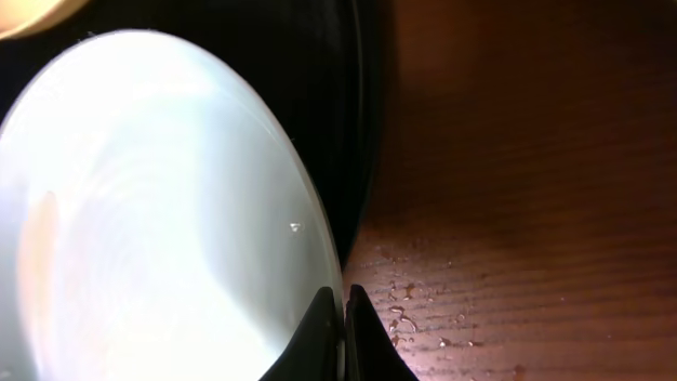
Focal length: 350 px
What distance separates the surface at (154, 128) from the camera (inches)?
4.9 inches
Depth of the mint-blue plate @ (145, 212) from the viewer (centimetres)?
12.8 centimetres
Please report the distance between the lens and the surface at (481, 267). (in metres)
0.140 metres
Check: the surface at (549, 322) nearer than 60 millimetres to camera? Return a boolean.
false
